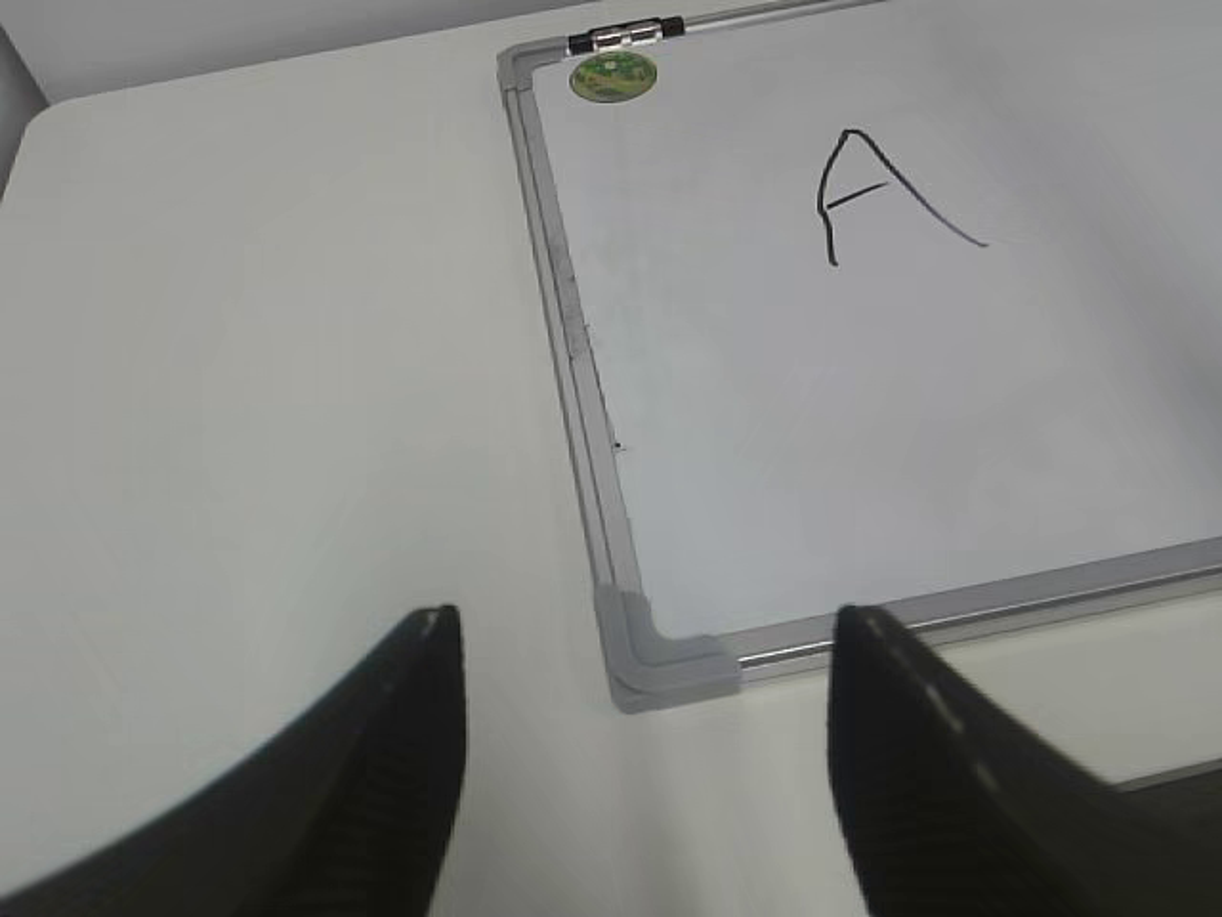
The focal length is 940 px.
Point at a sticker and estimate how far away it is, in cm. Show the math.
Position in the image: (617, 75)
Edges: (571, 77), (655, 77)
Apparent size = 655 - 571 = 84 px
True size ≈ 5.3 cm
Depth = focal length · true size / apparent size = 940 · 5.3 / 84 = 59.3 cm
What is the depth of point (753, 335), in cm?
45.1
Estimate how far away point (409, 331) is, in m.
0.478
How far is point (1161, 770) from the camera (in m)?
0.321
